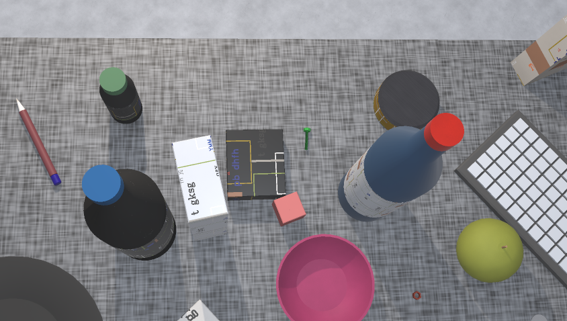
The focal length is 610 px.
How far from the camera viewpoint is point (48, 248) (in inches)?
29.70

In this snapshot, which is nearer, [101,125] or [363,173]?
[363,173]

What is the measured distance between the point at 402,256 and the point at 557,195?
0.754 feet

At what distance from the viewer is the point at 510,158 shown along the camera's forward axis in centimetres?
82.7

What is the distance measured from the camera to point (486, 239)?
74.1cm

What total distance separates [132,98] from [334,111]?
0.892 feet

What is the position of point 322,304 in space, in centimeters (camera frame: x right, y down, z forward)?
(5.0, 18.2, 76.8)

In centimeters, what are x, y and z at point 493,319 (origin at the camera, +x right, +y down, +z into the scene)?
(27.3, 20.7, 78.9)

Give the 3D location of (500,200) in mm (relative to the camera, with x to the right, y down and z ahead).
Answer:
(290, 53, 811)

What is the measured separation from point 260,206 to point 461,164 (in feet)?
0.91

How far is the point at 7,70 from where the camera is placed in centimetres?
80.2

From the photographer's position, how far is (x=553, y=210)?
2.675ft

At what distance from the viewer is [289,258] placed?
2.488 feet

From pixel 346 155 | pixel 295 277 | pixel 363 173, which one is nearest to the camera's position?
pixel 363 173

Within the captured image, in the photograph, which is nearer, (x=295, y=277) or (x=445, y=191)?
(x=295, y=277)

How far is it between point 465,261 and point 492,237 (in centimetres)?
4.6

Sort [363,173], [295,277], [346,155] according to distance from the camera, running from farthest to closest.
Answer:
[346,155], [295,277], [363,173]

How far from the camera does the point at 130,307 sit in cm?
74.8

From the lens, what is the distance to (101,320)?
0.73 metres

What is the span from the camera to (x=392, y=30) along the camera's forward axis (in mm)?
1882

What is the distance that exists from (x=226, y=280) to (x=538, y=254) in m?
0.41

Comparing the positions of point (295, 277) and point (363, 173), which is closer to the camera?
point (363, 173)

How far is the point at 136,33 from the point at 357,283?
126.9 centimetres
